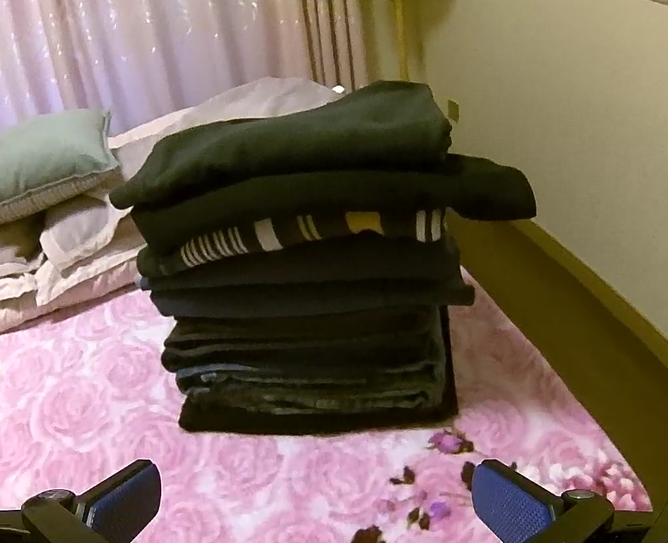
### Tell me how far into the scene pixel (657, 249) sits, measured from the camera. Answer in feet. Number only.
4.1

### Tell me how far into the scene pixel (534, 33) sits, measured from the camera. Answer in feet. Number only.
4.8

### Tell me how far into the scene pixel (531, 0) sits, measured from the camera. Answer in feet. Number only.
4.7

